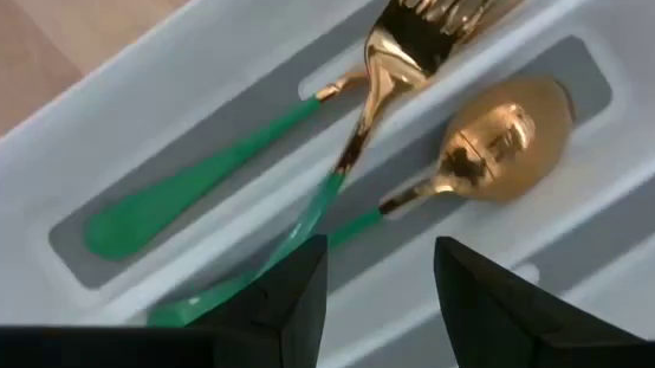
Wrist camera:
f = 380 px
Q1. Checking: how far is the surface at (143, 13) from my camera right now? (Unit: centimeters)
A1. 16.0

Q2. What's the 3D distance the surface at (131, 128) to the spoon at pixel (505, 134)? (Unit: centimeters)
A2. 15.2

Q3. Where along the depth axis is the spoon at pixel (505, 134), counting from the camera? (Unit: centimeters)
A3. 14.5

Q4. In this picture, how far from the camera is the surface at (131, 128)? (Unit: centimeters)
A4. 16.4

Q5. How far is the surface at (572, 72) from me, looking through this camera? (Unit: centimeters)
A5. 15.2

